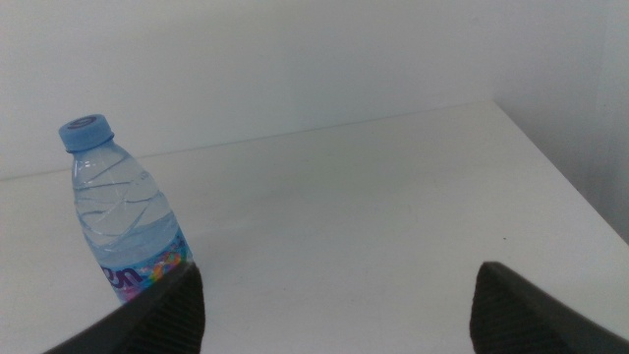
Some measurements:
Question: What left-right shift would put the TCP in line with the bottle? (Unit: cm)
Answer: 13.9 to the left

Question: Looking at this photo, what's the depth of the bottle? (Unit: cm) Digits only.
Answer: 32.6

